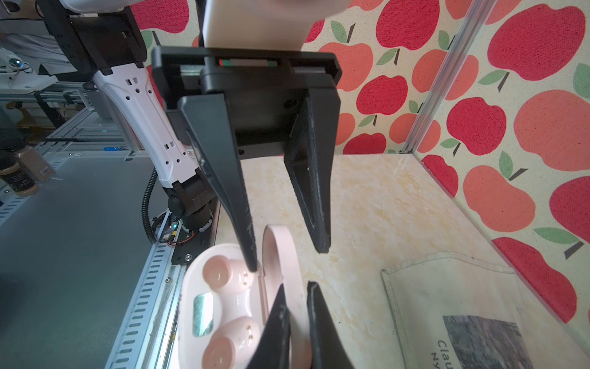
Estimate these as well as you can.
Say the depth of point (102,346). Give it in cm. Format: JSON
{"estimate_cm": 33.6}
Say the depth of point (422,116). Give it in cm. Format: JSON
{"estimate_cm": 78.0}
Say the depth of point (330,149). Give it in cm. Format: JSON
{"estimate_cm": 11.6}
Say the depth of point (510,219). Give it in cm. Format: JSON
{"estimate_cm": 54.5}
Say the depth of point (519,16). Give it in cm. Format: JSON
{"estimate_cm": 50.4}
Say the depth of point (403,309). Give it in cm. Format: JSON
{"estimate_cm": 39.6}
